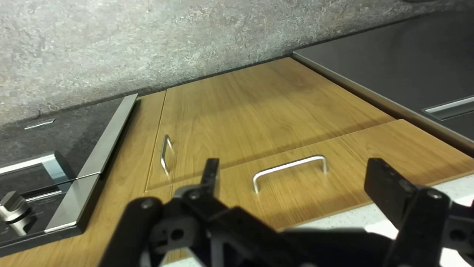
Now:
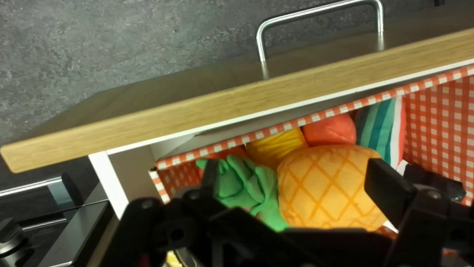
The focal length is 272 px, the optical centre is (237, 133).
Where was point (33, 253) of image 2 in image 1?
[36, 220]
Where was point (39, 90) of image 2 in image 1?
[13, 71]
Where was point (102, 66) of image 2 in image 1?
[77, 46]
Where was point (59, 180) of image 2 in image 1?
[52, 157]
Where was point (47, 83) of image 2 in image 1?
[20, 64]
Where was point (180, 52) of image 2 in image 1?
[155, 32]
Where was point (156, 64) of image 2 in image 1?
[131, 44]
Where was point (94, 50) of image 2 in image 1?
[68, 30]
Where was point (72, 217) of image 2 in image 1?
[67, 189]
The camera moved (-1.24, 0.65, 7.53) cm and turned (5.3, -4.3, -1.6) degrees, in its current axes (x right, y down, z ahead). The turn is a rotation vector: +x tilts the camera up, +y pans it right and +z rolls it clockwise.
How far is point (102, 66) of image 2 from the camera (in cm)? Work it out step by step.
Match in image 1: (77, 46)
Lens distortion: small
With the camera's turn undone = (77, 46) rotated by (-5.3, 4.3, 1.6) degrees = (109, 72)
Shift in x = 109 - 102 = 7 px, too small to triangulate
Depth by eye: about 99.1 cm
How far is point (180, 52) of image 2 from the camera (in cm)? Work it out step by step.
Match in image 1: (155, 32)
Lens distortion: small
With the camera's turn undone = (155, 32) rotated by (-5.3, 4.3, 1.6) degrees = (181, 60)
Shift in y = 60 - 52 = 8 px, too small to triangulate
Depth by eye: about 100.0 cm
